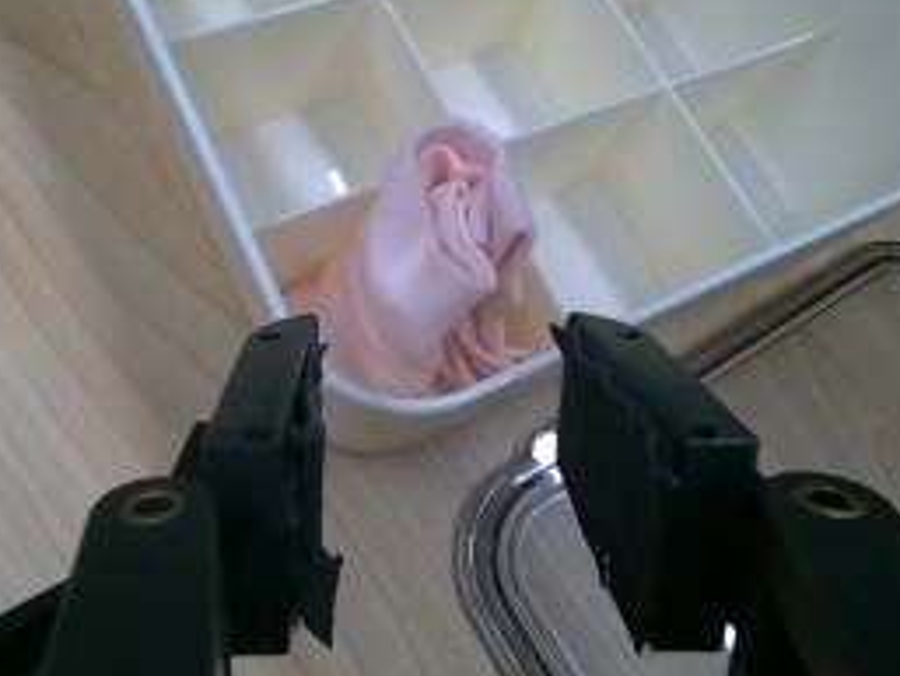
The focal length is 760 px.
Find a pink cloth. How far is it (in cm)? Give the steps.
Location: (411, 299)
Endpoints: (364, 215), (503, 321)
Span in the image = sqrt((503 - 364)^2 + (321 - 215)^2) = 175 px
Real span ≈ 4.1 cm
Depth = focal length * real span / span in the image = 760 * 4.1 / 175 = 17.8 cm
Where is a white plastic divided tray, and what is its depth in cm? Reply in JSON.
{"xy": [737, 78], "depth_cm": 22.9}
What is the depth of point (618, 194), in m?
0.247
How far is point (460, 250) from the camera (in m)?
0.169
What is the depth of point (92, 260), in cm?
22.0
